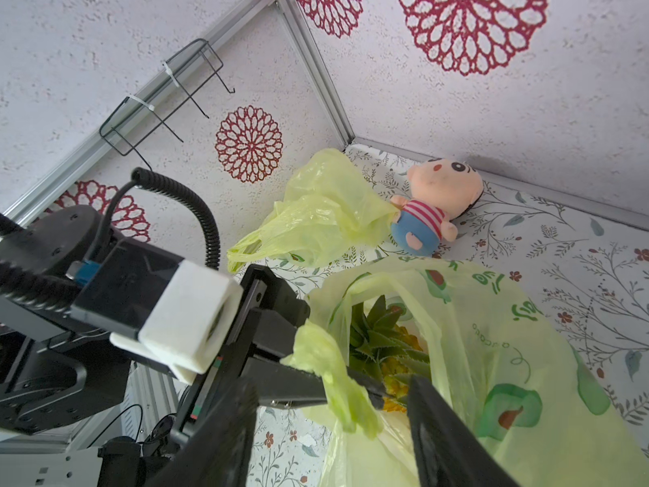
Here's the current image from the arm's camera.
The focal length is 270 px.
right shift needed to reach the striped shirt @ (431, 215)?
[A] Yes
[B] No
[A]
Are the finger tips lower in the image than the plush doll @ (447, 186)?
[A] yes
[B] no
[A]
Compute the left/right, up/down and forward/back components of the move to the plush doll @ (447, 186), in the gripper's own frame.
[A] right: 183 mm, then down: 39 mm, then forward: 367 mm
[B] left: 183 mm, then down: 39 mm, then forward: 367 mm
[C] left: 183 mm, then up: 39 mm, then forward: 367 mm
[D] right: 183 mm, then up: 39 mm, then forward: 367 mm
[A]
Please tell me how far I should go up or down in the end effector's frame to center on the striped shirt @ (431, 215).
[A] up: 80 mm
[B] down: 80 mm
[B]
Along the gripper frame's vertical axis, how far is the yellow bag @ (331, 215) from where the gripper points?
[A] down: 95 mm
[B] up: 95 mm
[A]
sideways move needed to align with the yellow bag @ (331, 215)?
left: 5 mm
